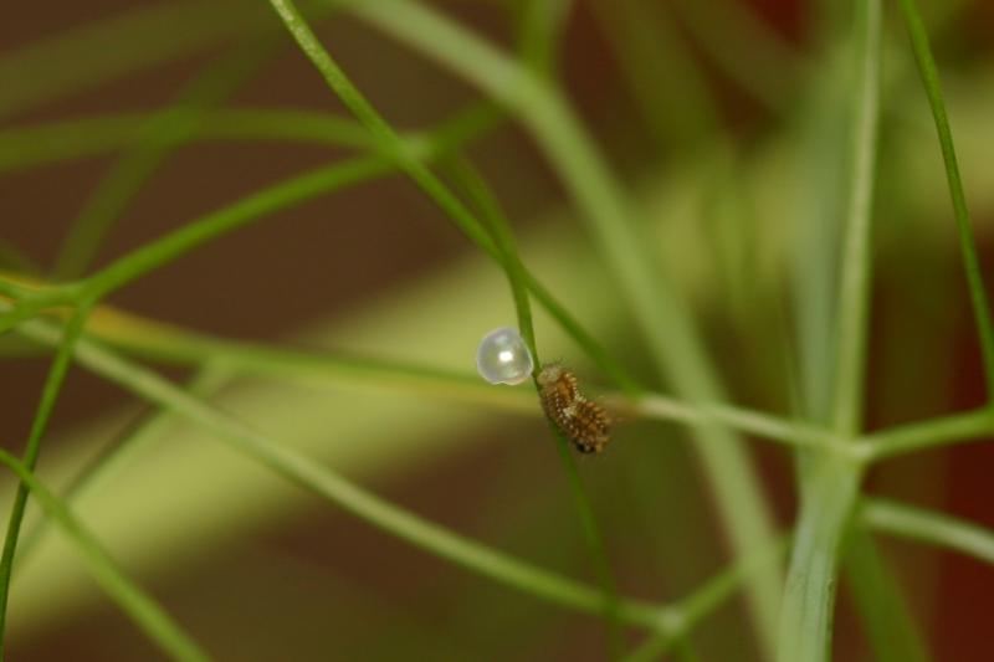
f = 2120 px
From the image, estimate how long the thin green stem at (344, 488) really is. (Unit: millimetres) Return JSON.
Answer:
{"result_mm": 15}
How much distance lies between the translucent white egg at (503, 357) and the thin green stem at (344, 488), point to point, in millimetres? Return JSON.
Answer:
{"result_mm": 5}
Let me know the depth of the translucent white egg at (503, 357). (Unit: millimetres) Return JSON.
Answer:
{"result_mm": 40}
